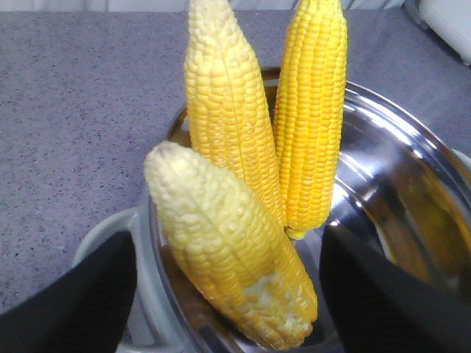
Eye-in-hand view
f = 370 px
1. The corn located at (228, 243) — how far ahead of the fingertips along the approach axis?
0.017 m in the pointing direction.
